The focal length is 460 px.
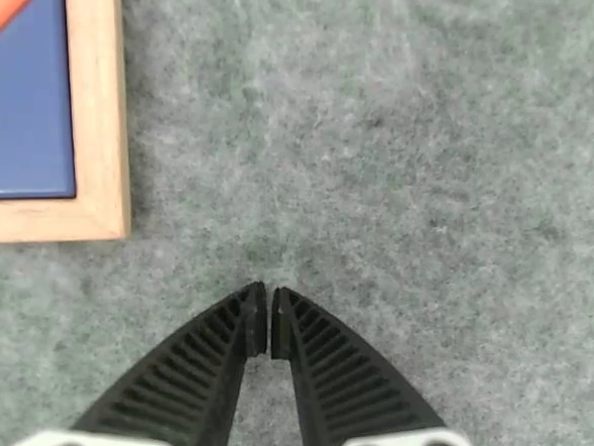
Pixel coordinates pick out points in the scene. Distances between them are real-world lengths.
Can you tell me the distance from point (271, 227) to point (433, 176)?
4.7cm

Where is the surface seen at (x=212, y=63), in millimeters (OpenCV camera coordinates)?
(-21, -40, 115)

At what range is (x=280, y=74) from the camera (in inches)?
4.65

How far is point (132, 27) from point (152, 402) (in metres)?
0.086

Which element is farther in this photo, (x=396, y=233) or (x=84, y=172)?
(x=396, y=233)

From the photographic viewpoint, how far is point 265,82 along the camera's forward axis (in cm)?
11.7

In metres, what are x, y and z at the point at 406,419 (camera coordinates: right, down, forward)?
(0.020, 0.035, 0.083)

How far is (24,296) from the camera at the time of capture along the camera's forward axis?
0.372ft

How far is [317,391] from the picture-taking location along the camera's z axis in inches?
3.52

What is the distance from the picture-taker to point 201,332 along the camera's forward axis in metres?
0.104

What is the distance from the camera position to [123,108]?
11.2 cm

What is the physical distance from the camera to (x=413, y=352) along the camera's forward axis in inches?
5.28

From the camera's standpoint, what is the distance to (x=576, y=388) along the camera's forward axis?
0.145 meters

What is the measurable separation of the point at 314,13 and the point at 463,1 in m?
0.041

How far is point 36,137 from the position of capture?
0.348 ft

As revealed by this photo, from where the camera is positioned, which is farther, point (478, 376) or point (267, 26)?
point (478, 376)

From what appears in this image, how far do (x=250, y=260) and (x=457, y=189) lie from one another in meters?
0.061

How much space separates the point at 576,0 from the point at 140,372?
14.9 centimetres

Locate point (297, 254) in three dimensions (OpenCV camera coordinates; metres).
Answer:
(0.000, 0.009, 0.124)

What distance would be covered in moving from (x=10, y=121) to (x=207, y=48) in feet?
0.161
